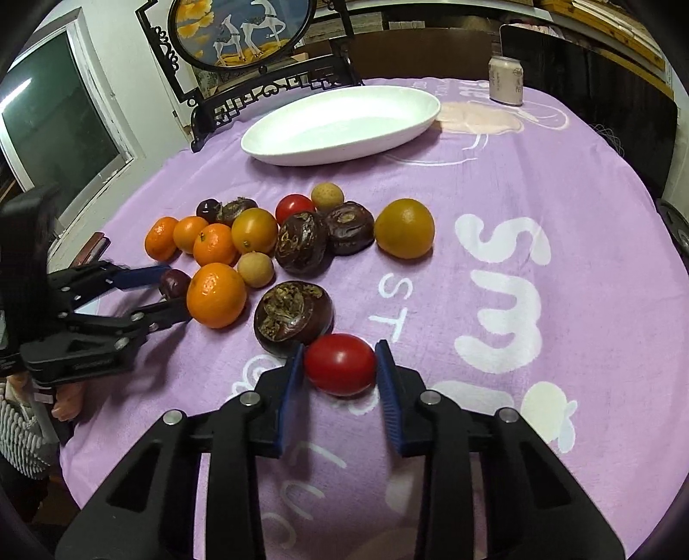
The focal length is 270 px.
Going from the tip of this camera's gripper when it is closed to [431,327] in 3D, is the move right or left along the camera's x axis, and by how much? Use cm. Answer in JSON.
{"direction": "right", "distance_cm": 4.6}

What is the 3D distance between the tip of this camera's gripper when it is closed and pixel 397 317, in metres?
0.036

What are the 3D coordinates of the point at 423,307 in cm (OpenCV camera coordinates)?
(4.5, 1.4, 14.0)

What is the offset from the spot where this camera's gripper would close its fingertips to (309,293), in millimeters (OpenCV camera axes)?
(-18, -30, 9)

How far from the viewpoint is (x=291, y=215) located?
6.51 inches

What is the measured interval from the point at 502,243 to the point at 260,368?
0.170 metres

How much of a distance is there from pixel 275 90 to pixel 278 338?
571 millimetres

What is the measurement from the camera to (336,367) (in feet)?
0.346

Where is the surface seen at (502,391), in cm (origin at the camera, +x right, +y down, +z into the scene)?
(7.7, 5.2, 10.1)

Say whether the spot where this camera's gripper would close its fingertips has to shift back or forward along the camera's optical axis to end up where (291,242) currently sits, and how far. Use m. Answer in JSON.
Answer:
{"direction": "forward", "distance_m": 0.026}

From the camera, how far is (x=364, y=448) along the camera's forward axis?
10.2 centimetres

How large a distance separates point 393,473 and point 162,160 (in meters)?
1.569

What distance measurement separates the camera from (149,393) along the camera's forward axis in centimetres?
13.9

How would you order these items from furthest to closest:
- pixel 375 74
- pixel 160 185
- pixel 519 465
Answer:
pixel 375 74 > pixel 160 185 > pixel 519 465

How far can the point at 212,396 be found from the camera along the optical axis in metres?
0.132

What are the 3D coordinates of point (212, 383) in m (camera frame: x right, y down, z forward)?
(-0.077, 0.061, 0.138)

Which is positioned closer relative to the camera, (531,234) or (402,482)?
(402,482)

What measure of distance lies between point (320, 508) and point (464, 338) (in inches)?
4.33

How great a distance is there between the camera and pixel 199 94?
0.419 meters

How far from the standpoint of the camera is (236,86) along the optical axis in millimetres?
430

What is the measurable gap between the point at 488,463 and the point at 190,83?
176.8 centimetres

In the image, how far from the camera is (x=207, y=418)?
7.1 cm

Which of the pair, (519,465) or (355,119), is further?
(355,119)

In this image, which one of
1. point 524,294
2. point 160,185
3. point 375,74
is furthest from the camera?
point 375,74

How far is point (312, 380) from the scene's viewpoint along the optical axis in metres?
0.113

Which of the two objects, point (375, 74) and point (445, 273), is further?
point (375, 74)

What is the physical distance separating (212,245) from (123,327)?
9.1 cm
